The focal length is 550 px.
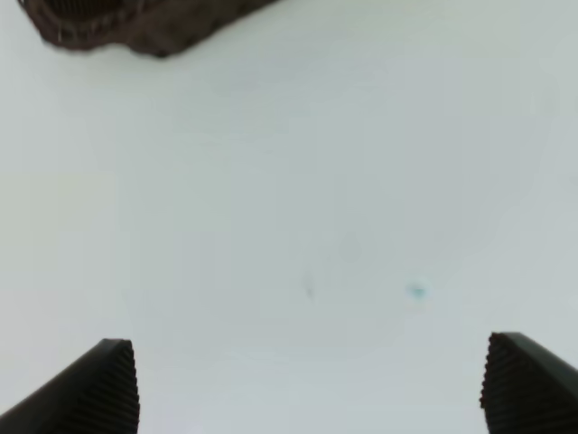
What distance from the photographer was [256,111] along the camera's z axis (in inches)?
15.45

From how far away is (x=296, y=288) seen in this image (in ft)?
1.247

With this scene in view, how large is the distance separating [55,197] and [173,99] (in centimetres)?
11.5

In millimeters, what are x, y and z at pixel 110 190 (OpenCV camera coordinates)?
(-135, -23, 406)

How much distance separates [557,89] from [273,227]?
0.209 metres

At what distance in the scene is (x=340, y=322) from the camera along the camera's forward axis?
374mm

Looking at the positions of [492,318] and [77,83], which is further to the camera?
[77,83]

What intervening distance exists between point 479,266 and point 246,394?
0.180m

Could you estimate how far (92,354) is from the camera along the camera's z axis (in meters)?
0.110

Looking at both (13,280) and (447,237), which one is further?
(13,280)

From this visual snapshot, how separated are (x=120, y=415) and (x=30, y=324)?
0.338m

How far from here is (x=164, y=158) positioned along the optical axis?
40.1 centimetres

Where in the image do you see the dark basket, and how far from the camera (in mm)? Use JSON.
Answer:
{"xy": [136, 26], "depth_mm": 312}

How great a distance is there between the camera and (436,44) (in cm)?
37.6

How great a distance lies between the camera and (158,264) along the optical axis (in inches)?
15.62

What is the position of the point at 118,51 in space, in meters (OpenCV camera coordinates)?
(-0.130, -0.126, 0.411)

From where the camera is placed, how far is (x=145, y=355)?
39.3cm
